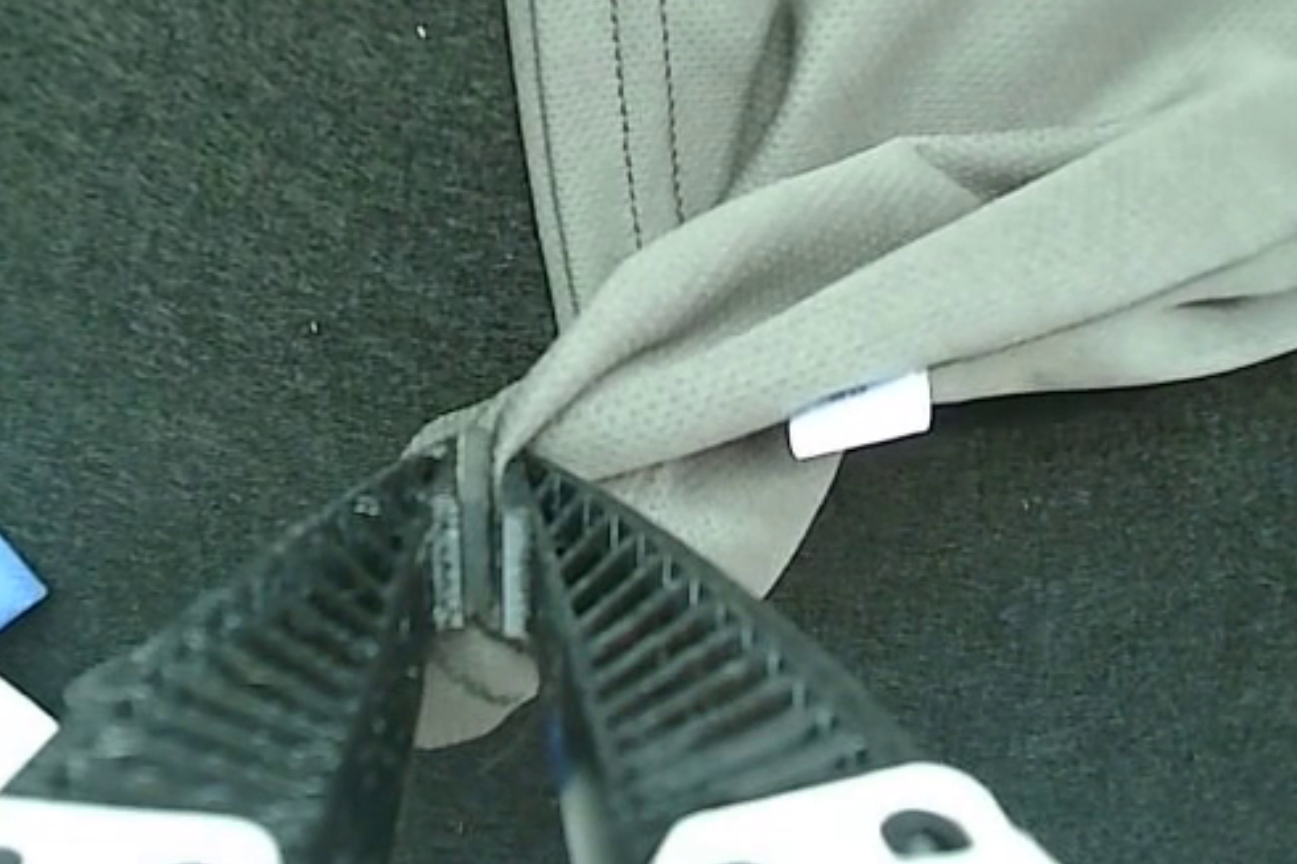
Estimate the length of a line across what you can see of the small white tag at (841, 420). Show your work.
Physical span ≈ 1.8 cm
Endpoints: (789, 433), (930, 400)
Apparent span = √((930 - 789)² + (433 - 400)²) = 145 px
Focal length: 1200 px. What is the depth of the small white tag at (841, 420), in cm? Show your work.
Depth = focal length × physical span / apparent span = 1200 × 1.8 / 145 = 14.9 cm
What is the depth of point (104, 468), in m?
0.185
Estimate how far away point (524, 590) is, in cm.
12.2
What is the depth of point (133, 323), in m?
0.177
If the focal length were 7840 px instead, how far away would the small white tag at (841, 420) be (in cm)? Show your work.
Depth = focal length × physical span / apparent span = 7840 × 1.8 / 145 = 97.3 cm
